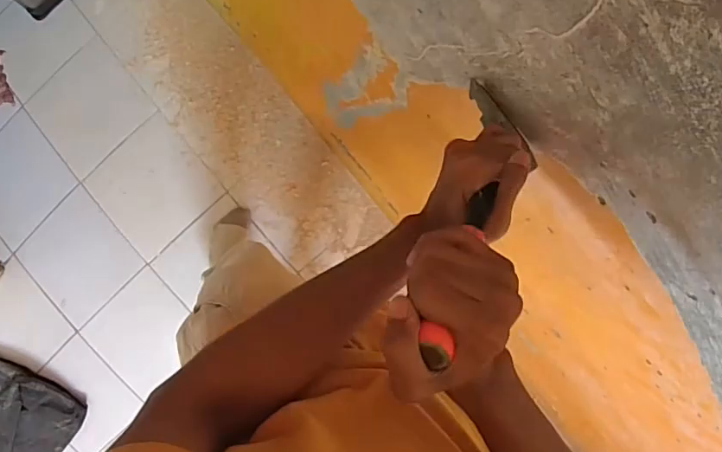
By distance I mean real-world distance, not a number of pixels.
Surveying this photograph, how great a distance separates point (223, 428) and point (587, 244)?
451 mm

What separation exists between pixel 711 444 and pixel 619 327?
24.7cm

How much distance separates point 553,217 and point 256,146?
995 millimetres

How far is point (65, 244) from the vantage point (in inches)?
53.04

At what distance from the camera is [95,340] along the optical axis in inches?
53.79

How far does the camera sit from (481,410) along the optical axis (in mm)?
361

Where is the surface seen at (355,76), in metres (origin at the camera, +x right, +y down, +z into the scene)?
(-0.010, -0.244, 0.849)

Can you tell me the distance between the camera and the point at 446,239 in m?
0.34

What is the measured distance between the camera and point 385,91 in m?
0.78

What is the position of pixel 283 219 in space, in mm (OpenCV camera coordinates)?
(-214, -18, 1455)

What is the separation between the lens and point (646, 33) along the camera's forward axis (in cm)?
28.2

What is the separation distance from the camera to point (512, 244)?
81.5 centimetres

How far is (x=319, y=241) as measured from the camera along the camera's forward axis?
4.916 ft

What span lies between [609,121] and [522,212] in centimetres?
31.3

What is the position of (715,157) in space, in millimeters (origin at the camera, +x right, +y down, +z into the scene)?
(238, -49, 298)

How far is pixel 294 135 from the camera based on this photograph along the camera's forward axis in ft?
4.75
